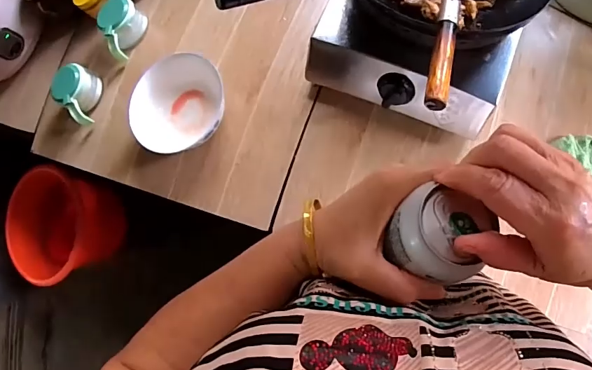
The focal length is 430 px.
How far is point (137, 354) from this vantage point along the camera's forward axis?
324 millimetres

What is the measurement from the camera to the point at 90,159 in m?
0.77

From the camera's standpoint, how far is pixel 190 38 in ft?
2.56

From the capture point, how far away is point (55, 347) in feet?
4.60

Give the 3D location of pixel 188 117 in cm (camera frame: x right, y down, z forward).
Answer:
(-19.8, -12.6, 76.7)

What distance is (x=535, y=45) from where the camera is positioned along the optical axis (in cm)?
70.1

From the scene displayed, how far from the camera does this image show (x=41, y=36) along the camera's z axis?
2.725 feet

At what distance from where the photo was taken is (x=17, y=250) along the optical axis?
107.5 centimetres

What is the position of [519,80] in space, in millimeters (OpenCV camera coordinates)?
(386, -206, 690)

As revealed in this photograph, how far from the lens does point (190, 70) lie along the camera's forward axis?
0.72 meters

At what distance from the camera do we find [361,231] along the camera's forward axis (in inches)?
10.84
